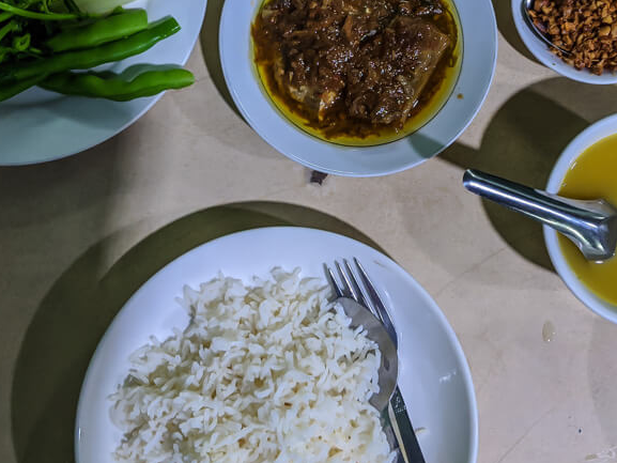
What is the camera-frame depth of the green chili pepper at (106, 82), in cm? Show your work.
Edges: (41, 88), (193, 74)
True span across the view ≈ 8.9 cm
Apparent span = √((193 - 41)² + (88 - 74)²) = 153 px
Focal length ≈ 790 px
Depth = focal length × true span / apparent span = 790 × 8.9 / 153 = 46.0 cm
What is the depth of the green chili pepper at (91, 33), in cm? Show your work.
Edges: (46, 46), (147, 15)
True span across the view ≈ 6.1 cm
Apparent span = √((147 - 46)² + (46 - 15)²) = 106 px
Depth = focal length × true span / apparent span = 790 × 6.1 / 106 = 45.5 cm
